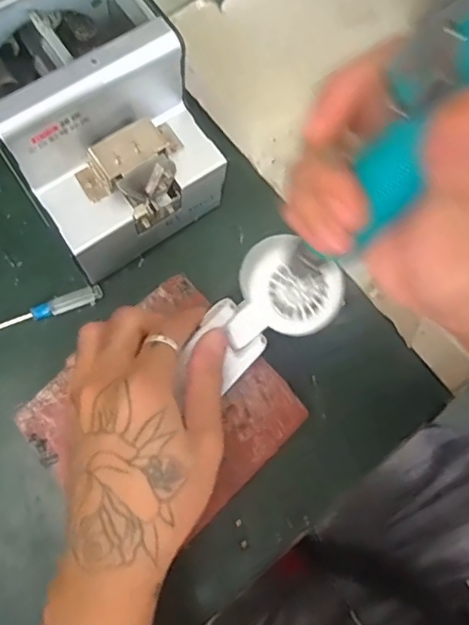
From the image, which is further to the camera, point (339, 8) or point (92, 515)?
point (339, 8)

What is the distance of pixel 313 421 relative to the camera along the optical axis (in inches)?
16.06

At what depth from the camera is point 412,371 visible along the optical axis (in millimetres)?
420

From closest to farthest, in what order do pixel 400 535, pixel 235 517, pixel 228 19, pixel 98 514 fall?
pixel 98 514, pixel 235 517, pixel 228 19, pixel 400 535

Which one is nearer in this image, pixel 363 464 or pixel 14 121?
pixel 14 121

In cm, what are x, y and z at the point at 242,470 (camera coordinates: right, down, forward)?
(0.4, 9.6, 36.3)

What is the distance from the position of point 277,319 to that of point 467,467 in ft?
1.07

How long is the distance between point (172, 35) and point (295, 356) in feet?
0.78

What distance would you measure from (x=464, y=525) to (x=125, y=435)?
1.271ft

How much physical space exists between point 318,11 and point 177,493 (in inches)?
17.27

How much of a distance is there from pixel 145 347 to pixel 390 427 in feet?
0.66

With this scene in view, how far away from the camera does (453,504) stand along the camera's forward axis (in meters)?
0.56

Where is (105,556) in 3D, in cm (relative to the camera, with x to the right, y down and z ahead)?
(-6.3, 11.4, 27.9)

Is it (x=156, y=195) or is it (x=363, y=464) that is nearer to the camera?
(x=156, y=195)

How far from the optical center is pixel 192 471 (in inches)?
11.69

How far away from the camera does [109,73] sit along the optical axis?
303 mm

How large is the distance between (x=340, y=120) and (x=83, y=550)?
23.3cm

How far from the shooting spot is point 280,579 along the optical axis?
54.0cm

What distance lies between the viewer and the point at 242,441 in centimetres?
36.6

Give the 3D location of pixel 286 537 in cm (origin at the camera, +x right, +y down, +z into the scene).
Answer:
(3.3, 14.5, 39.3)

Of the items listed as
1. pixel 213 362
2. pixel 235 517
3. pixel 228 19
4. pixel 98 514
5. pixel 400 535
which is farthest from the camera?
pixel 400 535

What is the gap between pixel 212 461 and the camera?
308 millimetres

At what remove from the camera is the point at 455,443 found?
1.898ft
